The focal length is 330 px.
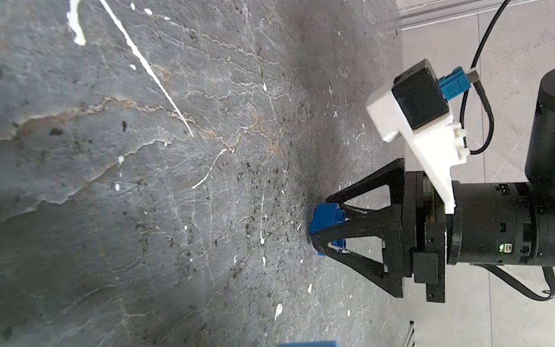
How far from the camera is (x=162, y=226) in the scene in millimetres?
144

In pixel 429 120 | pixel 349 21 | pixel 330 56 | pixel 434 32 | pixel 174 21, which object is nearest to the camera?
pixel 174 21

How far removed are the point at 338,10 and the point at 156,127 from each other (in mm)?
290

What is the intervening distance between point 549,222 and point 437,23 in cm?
74.7

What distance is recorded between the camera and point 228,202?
0.600 ft

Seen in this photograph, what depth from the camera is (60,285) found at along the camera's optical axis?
11.0 centimetres

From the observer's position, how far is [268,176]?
21.9 cm

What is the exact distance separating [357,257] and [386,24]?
49.8 centimetres

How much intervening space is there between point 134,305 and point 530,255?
0.775 feet

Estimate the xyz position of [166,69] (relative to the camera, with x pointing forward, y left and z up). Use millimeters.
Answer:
(153, 47, 42)

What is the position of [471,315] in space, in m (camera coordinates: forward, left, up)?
(0.708, -0.455, -0.310)

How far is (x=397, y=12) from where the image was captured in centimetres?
73.1

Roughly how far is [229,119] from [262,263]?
0.279 feet

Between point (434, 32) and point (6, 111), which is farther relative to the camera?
point (434, 32)

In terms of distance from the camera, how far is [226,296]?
176 millimetres

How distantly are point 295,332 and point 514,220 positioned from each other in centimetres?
17.0

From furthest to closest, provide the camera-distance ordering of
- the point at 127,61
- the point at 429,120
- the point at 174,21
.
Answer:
the point at 429,120 → the point at 174,21 → the point at 127,61

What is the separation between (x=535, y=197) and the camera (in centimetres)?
20.0

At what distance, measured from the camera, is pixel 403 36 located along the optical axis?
32.83 inches

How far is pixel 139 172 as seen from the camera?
0.449 feet

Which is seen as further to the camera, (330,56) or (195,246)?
(330,56)

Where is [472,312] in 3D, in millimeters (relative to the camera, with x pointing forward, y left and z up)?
(707, -456, -304)

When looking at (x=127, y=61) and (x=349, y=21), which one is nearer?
(x=127, y=61)
